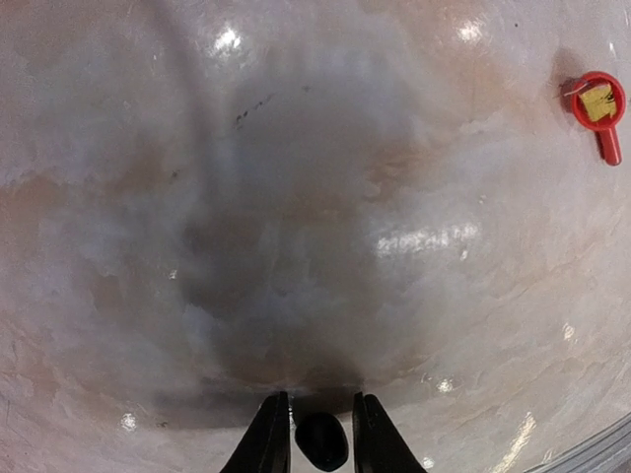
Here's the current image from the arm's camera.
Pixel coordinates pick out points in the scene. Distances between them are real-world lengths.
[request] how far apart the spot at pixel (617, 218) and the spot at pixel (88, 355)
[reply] 6.7 inches
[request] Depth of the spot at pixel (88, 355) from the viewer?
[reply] 3.2 inches
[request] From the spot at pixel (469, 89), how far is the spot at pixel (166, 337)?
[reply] 3.7 inches
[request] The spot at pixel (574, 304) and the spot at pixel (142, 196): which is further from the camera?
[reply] the spot at pixel (574, 304)
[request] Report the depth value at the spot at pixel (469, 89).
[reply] 2.6 inches
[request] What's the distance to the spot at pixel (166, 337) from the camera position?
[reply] 3.2 inches
